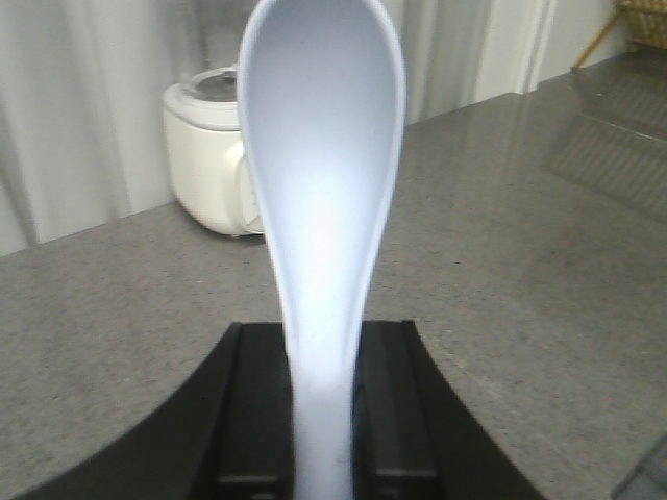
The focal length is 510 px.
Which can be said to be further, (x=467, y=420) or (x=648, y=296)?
(x=648, y=296)

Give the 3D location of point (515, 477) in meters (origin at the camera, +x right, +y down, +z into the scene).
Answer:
(0.026, 0.033, 0.068)

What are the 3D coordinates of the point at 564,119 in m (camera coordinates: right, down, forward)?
(0.488, -0.220, 1.029)

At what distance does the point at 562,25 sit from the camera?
3.735ft

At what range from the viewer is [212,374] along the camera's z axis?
0.090 metres

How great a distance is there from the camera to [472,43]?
1.015 metres

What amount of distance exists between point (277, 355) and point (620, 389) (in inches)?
20.20

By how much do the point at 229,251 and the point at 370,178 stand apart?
570mm

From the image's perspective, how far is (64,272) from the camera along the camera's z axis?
640 mm

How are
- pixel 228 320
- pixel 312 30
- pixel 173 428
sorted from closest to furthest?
pixel 173 428 → pixel 312 30 → pixel 228 320

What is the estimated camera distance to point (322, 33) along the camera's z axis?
4.58 inches

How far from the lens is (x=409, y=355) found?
100mm

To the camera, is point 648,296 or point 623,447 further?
point 648,296

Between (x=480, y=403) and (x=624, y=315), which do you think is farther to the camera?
(x=624, y=315)

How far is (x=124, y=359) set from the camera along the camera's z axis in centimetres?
52.8

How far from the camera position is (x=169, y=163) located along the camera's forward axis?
0.724 m

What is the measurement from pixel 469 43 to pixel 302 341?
1034 millimetres

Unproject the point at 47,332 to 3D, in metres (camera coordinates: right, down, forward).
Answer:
(-0.292, 0.111, 0.558)

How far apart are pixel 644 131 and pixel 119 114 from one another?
3.067ft

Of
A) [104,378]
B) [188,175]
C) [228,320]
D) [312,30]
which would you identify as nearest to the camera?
[312,30]

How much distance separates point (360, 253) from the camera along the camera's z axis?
4.41 inches

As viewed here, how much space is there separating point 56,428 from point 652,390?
0.557 meters

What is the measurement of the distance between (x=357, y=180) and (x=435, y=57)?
3.106ft
